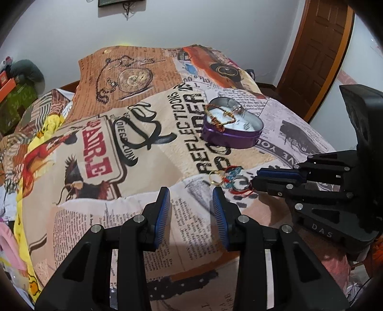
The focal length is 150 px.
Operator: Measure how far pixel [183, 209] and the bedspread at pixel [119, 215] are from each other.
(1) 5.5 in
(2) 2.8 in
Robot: 2
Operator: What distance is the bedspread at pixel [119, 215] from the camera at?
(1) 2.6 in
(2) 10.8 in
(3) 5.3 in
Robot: 3
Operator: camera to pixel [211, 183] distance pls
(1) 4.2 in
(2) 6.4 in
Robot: 2
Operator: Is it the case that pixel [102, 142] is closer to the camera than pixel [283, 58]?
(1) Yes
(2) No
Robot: 1
